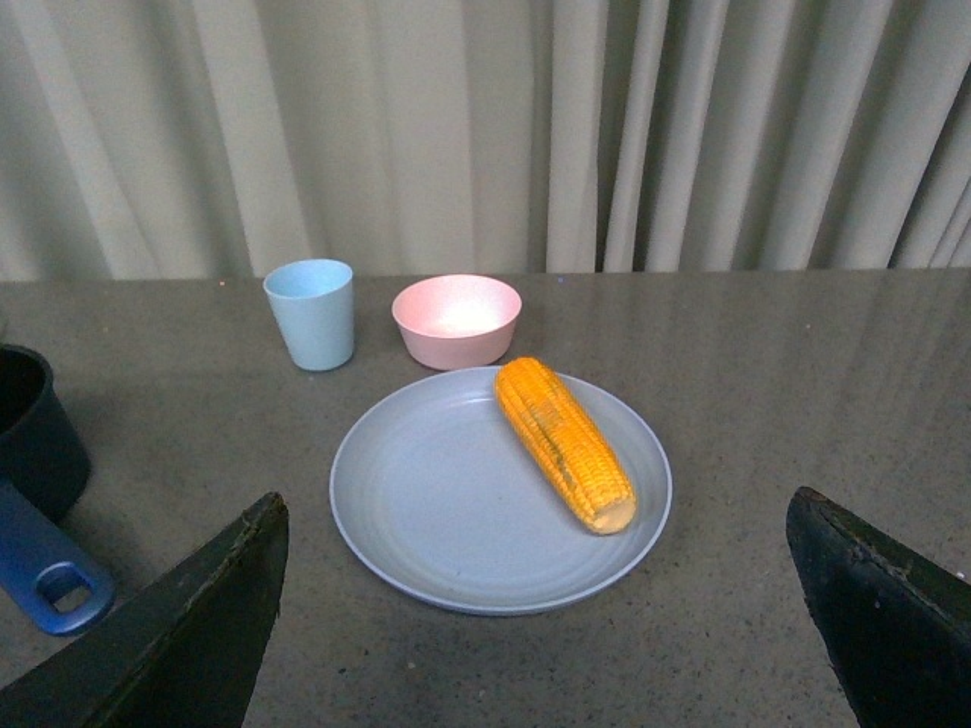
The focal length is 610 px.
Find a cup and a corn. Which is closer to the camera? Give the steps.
Cup: pixel (319, 337), depth ≈ 52.8 cm
Corn: pixel (543, 413), depth ≈ 42.0 cm
Comparison: 42.0 < 52.8
Closer: corn
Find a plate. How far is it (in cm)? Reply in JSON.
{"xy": [443, 504], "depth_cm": 41.0}
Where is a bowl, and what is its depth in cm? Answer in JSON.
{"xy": [457, 319], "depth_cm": 60.8}
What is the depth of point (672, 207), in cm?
67.3
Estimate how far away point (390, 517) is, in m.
0.40
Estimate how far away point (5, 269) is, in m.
0.73
